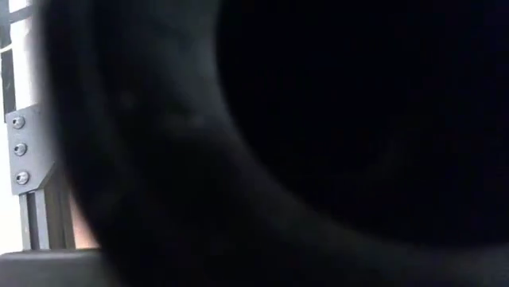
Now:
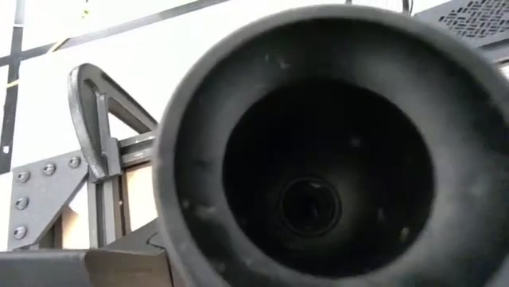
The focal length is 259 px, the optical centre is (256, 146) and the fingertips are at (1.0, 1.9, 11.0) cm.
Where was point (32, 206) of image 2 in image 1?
[30, 154]
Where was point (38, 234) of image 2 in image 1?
[40, 181]
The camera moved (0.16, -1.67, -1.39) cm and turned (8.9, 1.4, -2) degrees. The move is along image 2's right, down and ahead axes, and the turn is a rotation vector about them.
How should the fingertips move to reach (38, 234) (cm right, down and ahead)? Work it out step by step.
In image 1: (40, 181)
Lens distortion: small
With the camera's turn undone = (40, 181) rotated by (-8.9, -1.4, 2) degrees = (20, 216)
Disparity in x = 20 - 38 = -18 px
Pixels from centre = 20 - 256 = -236 px
Depth = (focal length * move right - pixels from centre * move ahead) / disparity = (259 * 0.16 - (-236) * (-1.39)) / (-18) = (41.44 - 328.04) / (-18) = -286.6 / (-18) = 15.9 cm
Right of the camera ~ -13.6 cm
Down from the camera ~ 5.5 cm
Offset = (right, down, depth) - fingertips = (-13.6, 5.5, 15.9) - (1.0, 1.9, 11.0) = (-14.6, 3.6, 4.9) cm
Between the fingers? no
